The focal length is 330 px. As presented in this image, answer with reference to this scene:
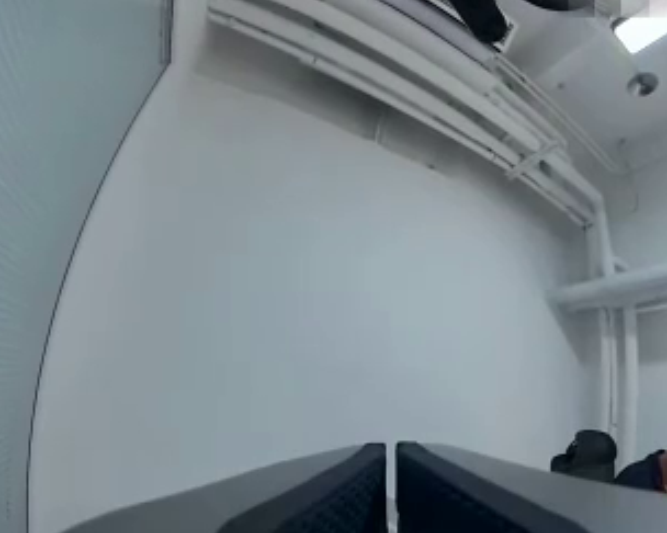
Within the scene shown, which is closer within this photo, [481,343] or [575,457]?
[575,457]

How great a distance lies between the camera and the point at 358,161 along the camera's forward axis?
187.2cm

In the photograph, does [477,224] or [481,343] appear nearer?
[481,343]

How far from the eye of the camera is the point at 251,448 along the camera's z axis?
1.22 metres

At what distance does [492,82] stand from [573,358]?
2.10 m

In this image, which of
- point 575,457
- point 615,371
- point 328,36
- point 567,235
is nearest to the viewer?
point 575,457

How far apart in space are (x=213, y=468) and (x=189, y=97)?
1710 mm

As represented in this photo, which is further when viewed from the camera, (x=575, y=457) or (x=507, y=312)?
(x=507, y=312)

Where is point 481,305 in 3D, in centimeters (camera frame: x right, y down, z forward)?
(90.7, 24.0, 188.8)

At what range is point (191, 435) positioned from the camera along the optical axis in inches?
45.42

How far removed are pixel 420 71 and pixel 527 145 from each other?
84.5cm

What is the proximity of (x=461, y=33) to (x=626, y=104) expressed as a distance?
1.58m

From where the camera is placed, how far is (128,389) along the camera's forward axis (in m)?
1.12

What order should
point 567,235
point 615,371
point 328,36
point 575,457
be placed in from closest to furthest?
point 575,457 → point 328,36 → point 615,371 → point 567,235

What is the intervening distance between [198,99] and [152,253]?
85.1cm

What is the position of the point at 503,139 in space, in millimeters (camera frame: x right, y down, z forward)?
(1058, -836, 1872)

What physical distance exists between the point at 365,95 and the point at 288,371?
1766 millimetres

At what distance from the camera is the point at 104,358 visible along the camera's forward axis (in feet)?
3.64

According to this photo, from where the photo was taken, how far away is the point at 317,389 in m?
1.39

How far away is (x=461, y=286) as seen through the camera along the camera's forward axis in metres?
1.88

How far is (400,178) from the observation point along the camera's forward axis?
194.8cm

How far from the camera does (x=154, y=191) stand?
138.5 centimetres

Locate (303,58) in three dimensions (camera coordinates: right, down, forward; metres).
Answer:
(-0.176, -1.059, 1.565)
